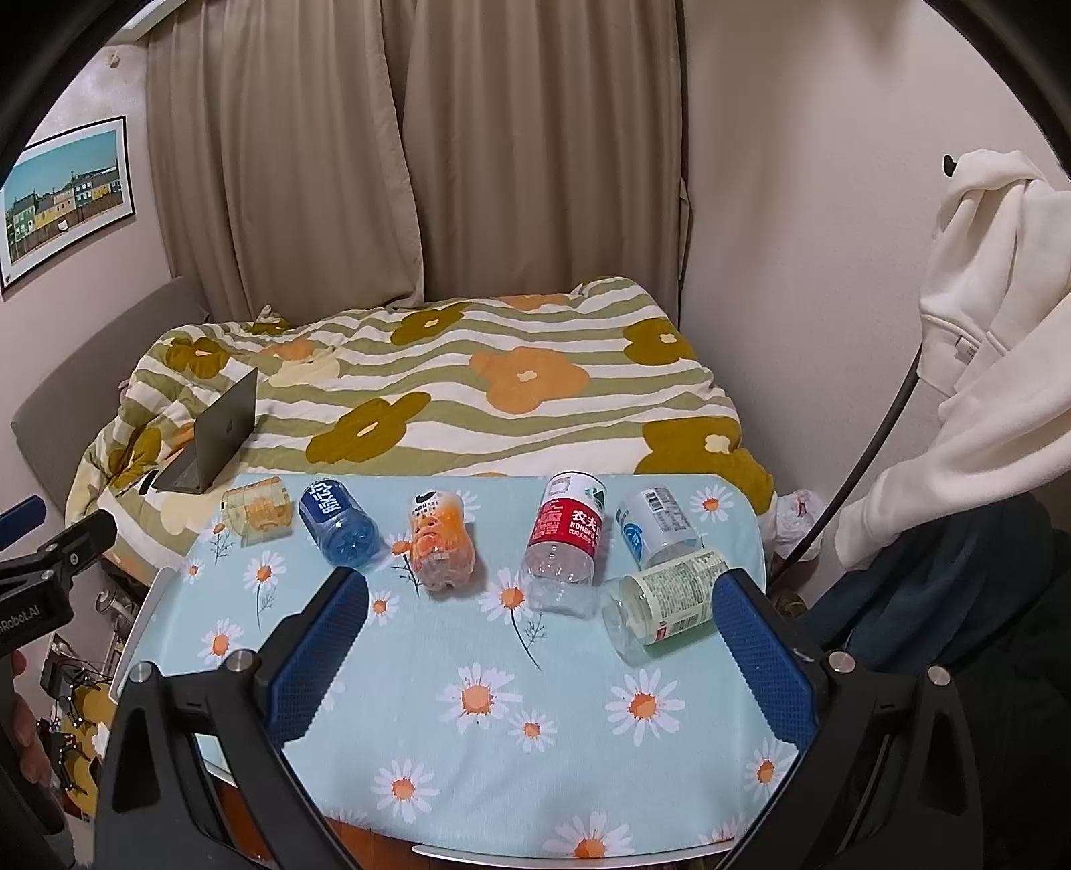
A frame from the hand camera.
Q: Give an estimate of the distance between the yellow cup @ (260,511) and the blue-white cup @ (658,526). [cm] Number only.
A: 43.1
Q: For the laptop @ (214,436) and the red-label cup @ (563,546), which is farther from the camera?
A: laptop
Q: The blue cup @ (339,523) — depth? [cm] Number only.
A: 36.1
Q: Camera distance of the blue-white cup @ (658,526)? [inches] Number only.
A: 13.9
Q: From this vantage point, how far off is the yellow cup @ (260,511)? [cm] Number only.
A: 39.6
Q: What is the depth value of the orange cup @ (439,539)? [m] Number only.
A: 0.347
